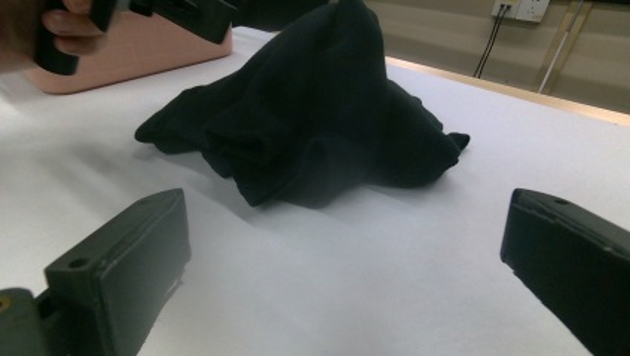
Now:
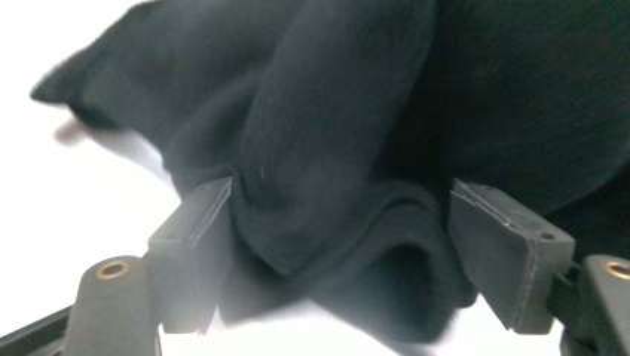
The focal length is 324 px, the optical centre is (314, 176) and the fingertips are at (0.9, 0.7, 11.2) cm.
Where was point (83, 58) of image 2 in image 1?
[158, 116]
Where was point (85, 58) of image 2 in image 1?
[159, 116]
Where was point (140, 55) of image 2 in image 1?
[190, 110]
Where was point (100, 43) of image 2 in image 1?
[166, 108]
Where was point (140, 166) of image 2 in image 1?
[191, 170]
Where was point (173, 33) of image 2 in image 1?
[207, 97]
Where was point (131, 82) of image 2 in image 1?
[185, 123]
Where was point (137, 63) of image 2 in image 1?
[188, 114]
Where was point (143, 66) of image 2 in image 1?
[192, 114]
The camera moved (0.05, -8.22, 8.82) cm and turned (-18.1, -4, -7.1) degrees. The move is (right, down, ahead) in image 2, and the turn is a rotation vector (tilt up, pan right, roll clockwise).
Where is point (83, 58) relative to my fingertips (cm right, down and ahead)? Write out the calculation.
Match in image 1: (158, 116)
Lens distortion: small
Corrected for the turn = (158, 116) rotated by (18.1, 4, 7.1) degrees = (183, -17)
Disparity in x = 183 − 83 = 100 px
Pixels from centre = 183 − 314 = -131 px
Depth = (focal length × move right − pixels from centre × move ahead) ÷ disparity = (324 × 0.05 − (-131) × 8.82) ÷ 100 = (16.2 − (-1155.42)) ÷ 100 = 1171.62 ÷ 100 = 11.7 cm
Right of the camera = (x − centre x) × depth ÷ focal length = (83 − 314) × 11.7 ÷ 324 = -8.3 cm
Down from the camera = (y − centre y) × depth ÷ focal length = (58 − 176) × 11.7 ÷ 324 = -4.3 cm
From the fingertips = (right, down, depth) − fingertips = (-8.3, -4.3, 11.7) − (0.9, 0.7, 11.2) = (-9.2, -5.0, 0.5) cm
Between the fingers? no
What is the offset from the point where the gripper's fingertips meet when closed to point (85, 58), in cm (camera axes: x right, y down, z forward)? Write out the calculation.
Match in image 1: (159, 116)
Lens distortion: small
Corrected for the turn = (159, 116) rotated by (18.1, 4, 7.1) degrees = (184, -17)
Disparity in x = 184 − 85 = 99 px
Pixels from centre = 184 − 314 = -130 px
Depth = (focal length × move right − pixels from centre × move ahead) ÷ disparity = (324 × 0.05 − (-130) × 8.82) ÷ 99 = (16.2 − (-1146.6)) ÷ 99 = 1162.8 ÷ 99 = 11.7 cm
Right of the camera = (x − centre x) × depth ÷ focal length = (85 − 314) × 11.7 ÷ 324 = -8.3 cm
Down from the camera = (y − centre y) × depth ÷ focal length = (58 − 176) × 11.7 ÷ 324 = -4.3 cm
From the fingertips = (right, down, depth) − fingertips = (-8.3, -4.3, 11.7) − (0.9, 0.7, 11.2) = (-9.2, -5.0, 0.5) cm
Between the fingers? no
